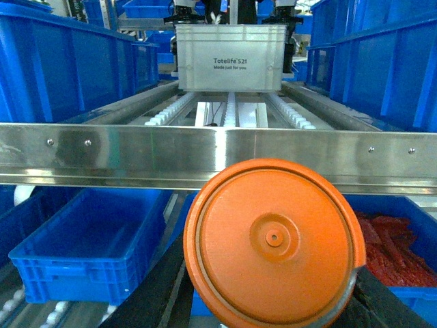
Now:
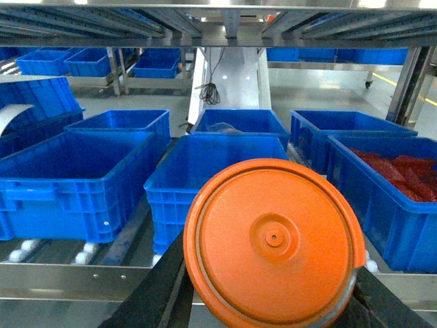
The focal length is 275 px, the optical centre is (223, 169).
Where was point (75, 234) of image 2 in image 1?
[100, 298]
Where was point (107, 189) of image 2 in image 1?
[128, 265]
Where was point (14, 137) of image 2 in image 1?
[40, 196]
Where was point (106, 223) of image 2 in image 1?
[126, 290]
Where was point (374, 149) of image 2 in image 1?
[358, 206]
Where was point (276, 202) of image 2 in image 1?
moved
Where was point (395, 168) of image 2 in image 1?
[374, 228]
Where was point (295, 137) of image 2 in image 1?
hidden
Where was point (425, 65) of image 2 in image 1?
hidden
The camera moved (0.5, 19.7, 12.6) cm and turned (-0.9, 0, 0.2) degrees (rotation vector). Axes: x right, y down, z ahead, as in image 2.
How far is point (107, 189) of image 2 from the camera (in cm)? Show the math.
Match in image 1: (128, 265)
Lens distortion: small
With the camera's turn undone = (128, 265) rotated by (0.9, 0, -0.2) degrees = (129, 261)
Disparity in y = 261 - 189 = 72 px
Pixels from centre = 261 - 169 = 92 px
Depth = (focal length · move down - pixels from centre · move ahead) / disparity = (275 · 19.7 - 92 · 12.6) / 72 = (5417.5 - 1159.2) / 72 = 4258.3 / 72 = 59.1 cm
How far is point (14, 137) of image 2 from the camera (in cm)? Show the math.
Match in image 1: (40, 196)
Lens distortion: small
With the camera's turn undone = (40, 196) rotated by (0.9, 0, -0.2) degrees = (40, 192)
Disparity in y = 192 - 137 = 55 px
Pixels from centre = 192 - 169 = 23 px
Depth = (focal length · move down - pixels from centre · move ahead) / disparity = (275 · 19.7 - 23 · 12.6) / 55 = (5417.5 - 289.8) / 55 = 5127.7 / 55 = 93.2 cm
